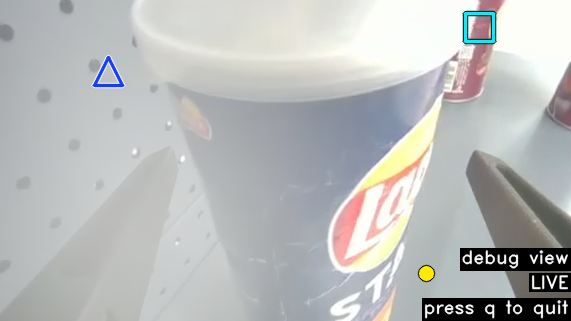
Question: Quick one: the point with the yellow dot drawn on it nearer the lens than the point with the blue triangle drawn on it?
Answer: No.

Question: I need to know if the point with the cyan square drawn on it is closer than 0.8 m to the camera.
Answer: Yes.

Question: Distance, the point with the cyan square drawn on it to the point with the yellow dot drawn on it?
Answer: 0.227 m.

